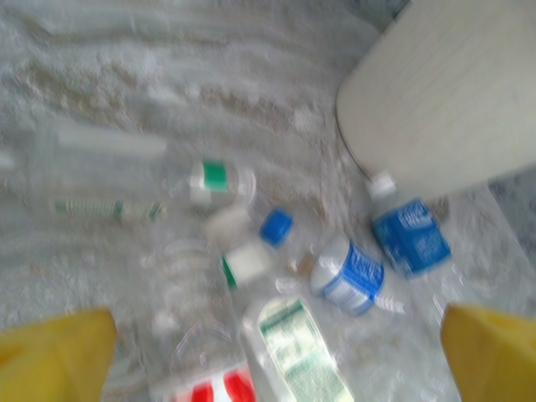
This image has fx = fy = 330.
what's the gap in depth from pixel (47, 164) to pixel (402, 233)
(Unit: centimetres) Just about 14.3 cm.
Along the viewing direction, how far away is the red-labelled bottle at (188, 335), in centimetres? Maybe 20.3 cm.
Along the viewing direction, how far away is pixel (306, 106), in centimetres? The camera is 42.8 cm from pixel (306, 106).
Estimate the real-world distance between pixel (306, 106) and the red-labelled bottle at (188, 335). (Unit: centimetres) 32.0 cm or so.
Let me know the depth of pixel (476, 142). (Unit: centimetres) Maybe 31.7 cm.
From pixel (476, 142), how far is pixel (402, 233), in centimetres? Roughly 11.4 cm.
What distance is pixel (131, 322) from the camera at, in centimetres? I'd say 24.1 cm.
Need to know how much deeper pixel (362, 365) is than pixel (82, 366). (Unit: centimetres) I'd say 23.8 cm.
